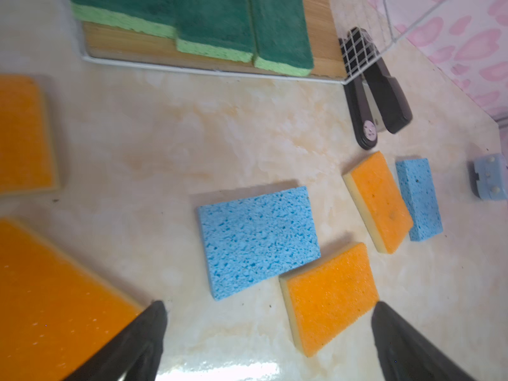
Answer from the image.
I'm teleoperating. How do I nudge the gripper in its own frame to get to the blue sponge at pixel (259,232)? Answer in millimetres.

left 5 millimetres, down 38 millimetres, forward 107 millimetres

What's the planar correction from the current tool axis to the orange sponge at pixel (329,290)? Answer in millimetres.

right 69 millimetres, down 103 millimetres

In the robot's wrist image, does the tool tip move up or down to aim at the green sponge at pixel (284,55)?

up

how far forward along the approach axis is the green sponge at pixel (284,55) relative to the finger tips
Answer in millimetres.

approximately 200 millimetres

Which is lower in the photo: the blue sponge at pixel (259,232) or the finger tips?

the finger tips

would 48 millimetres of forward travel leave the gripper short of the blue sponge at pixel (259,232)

yes

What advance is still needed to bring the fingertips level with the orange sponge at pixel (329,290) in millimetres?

approximately 97 millimetres

